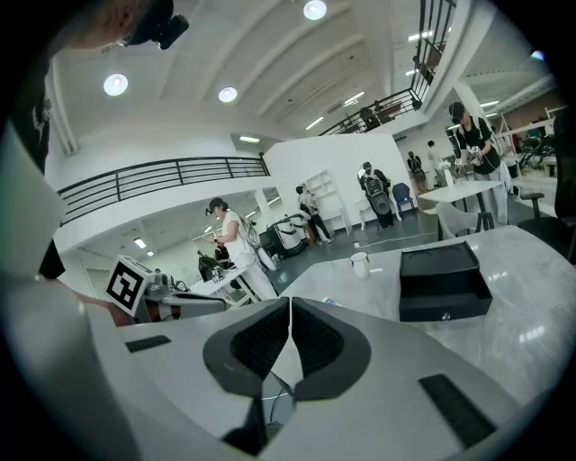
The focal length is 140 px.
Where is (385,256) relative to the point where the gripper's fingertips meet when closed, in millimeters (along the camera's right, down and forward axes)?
(493, 79, 501)

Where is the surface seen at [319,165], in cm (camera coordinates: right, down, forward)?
(85.2, -195.3, 380.4)

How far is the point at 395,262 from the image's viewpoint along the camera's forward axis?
0.518 m

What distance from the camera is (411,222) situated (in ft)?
7.762

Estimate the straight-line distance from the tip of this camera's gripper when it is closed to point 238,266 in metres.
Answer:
1.778

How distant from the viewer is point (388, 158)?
2791 millimetres

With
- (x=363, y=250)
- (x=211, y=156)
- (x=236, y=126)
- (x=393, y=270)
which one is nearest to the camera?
(x=393, y=270)

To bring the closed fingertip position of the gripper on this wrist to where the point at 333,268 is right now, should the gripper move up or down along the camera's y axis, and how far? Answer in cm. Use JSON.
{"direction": "down", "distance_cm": 17.1}

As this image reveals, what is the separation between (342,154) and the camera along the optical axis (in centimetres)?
336.8

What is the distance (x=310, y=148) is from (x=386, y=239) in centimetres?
328.1

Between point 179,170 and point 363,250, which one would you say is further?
point 179,170

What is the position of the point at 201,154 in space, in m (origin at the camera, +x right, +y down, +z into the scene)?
(-2.696, -2.288, 3.351)

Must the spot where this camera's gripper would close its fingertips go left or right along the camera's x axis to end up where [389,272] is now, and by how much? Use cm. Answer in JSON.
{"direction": "right", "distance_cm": 42.2}

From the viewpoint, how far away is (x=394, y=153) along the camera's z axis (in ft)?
8.745

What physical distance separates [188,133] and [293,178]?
3.747 m

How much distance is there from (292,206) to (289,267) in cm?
227.1

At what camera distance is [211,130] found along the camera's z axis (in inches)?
145.09

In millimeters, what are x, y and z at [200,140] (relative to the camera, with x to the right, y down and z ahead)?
(-2854, -2826, 3369)

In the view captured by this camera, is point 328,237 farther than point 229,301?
Yes

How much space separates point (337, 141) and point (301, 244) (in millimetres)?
3165

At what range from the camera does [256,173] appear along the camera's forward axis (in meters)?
4.752

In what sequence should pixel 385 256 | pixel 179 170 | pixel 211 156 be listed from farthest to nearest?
pixel 211 156 > pixel 179 170 > pixel 385 256

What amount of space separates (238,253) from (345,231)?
3.330 meters

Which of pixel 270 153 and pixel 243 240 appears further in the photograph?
pixel 270 153

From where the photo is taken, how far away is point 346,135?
3135 mm

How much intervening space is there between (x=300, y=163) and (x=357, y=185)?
6.281 ft

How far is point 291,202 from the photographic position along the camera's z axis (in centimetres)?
470.6
